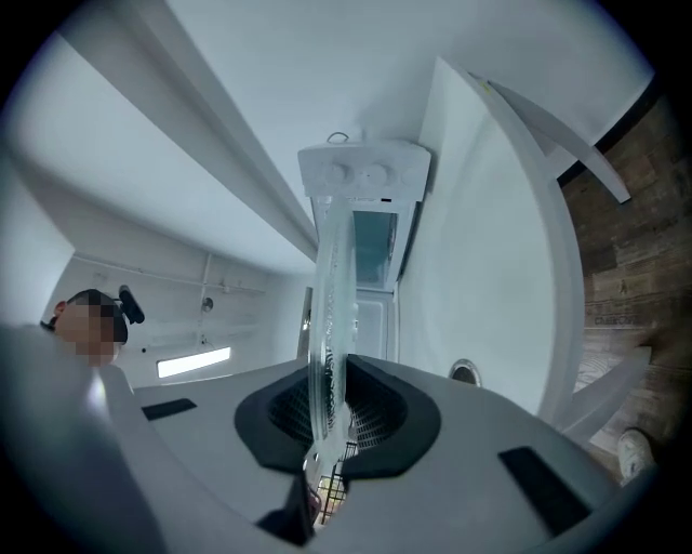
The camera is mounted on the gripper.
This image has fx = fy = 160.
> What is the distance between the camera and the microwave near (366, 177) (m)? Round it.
0.27 m.
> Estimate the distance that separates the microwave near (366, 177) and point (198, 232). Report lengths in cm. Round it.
162 cm.
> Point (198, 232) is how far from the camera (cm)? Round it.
114 cm.
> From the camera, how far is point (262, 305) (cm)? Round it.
352 cm.
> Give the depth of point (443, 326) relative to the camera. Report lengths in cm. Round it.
21 cm.
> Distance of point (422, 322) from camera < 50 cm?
Yes.
